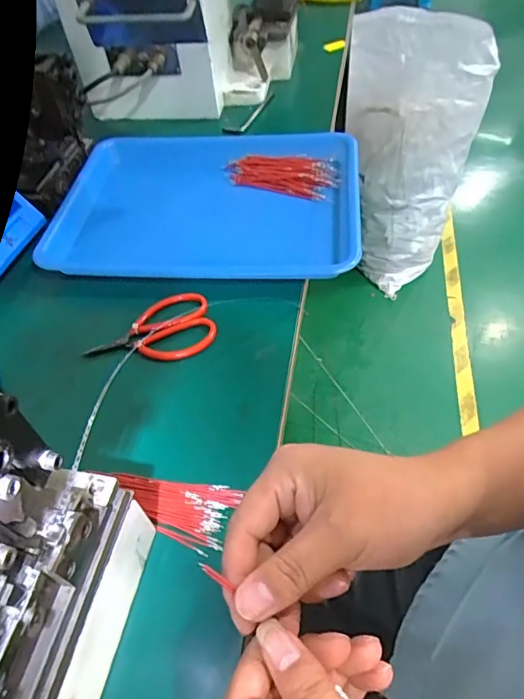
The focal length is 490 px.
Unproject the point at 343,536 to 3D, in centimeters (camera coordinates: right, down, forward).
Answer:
(3.8, 8.7, 23.1)

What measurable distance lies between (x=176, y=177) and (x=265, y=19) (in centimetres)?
33.3

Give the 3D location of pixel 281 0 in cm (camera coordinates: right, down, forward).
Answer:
(2.7, -50.0, 70.7)

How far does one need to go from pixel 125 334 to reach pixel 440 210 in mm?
1139

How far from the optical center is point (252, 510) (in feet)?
0.815

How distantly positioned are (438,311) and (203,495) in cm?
124.0

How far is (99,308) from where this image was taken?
0.484 meters

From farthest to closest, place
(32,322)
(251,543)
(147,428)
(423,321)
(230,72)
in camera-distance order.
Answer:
(423,321), (230,72), (32,322), (147,428), (251,543)

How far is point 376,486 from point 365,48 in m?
1.125

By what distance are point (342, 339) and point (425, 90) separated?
0.633 meters

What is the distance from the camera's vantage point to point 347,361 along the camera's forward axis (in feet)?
4.420

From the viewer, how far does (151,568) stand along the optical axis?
0.327 meters

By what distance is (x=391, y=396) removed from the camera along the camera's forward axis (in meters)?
1.269

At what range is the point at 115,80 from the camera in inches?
26.08

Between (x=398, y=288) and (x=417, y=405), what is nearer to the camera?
(x=417, y=405)

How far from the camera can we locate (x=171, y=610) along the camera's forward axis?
320 millimetres

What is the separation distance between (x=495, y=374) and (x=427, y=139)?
0.610 m

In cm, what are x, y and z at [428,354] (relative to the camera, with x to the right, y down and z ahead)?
(46.2, 1.3, 136.7)

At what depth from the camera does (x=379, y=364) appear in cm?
134.6

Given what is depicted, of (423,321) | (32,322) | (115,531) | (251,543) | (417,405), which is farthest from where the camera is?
(423,321)

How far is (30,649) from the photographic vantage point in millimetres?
229
